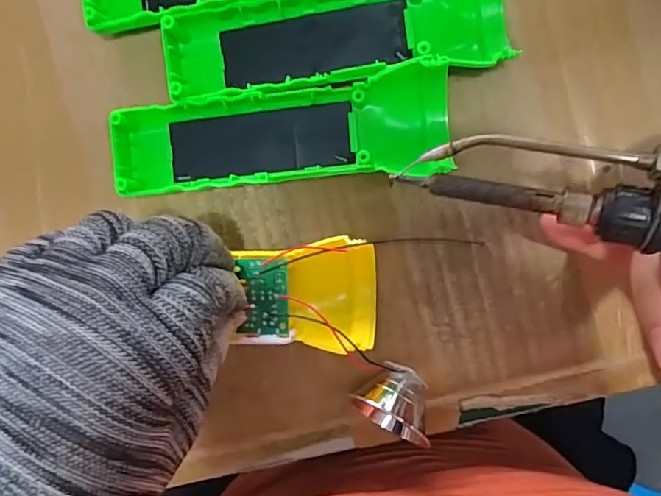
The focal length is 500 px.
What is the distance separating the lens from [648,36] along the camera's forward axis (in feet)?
0.798

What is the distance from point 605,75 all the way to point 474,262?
0.112 meters

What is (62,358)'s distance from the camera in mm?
135

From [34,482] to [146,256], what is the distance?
69 mm

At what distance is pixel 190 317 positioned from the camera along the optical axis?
16.2 centimetres

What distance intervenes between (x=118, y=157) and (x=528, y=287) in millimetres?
213

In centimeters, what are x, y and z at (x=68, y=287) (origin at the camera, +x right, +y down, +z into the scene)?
(-7.8, 1.2, 14.8)

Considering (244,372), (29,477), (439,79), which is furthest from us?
(244,372)

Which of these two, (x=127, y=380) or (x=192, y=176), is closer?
(x=127, y=380)

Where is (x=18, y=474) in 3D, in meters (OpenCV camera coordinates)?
(-0.083, 0.060, 0.133)

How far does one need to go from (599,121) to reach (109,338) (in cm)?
23.7

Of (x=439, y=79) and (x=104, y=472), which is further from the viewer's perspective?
(x=439, y=79)

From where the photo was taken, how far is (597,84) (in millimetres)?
246

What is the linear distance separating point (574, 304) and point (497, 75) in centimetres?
11.9

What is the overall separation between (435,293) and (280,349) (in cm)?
8.3

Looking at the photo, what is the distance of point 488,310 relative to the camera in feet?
0.819

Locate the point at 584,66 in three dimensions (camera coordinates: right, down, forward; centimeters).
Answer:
(12.5, -8.9, 24.6)

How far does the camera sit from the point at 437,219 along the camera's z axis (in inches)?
9.88

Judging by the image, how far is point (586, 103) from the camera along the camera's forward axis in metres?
0.246

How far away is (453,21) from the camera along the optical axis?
240 mm

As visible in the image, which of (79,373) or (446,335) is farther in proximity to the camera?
(446,335)

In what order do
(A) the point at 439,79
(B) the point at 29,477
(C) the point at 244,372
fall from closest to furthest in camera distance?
(B) the point at 29,477 → (A) the point at 439,79 → (C) the point at 244,372

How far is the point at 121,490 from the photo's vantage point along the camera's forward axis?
145 mm
